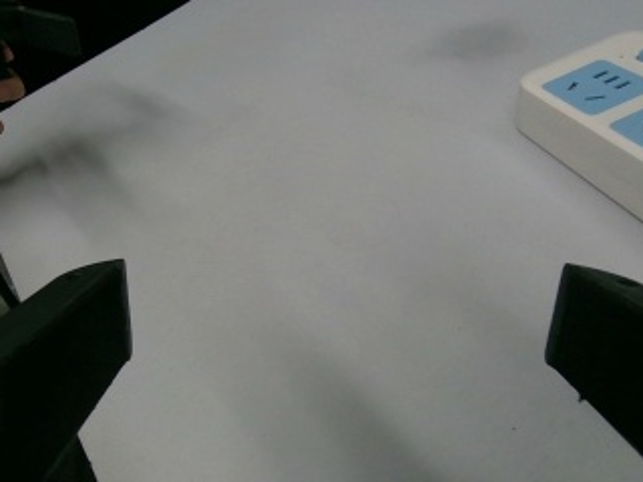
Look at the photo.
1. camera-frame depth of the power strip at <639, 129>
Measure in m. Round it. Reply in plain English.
The camera sees the power strip at <639, 129> at a depth of 0.19 meters.
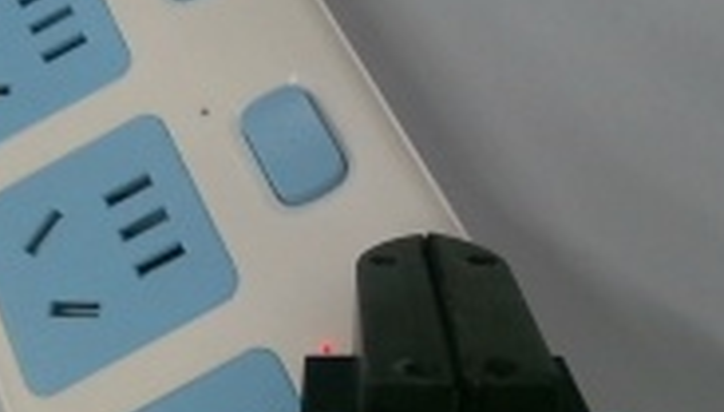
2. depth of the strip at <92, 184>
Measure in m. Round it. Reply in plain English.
The camera sees the strip at <92, 184> at a depth of 0.13 meters.
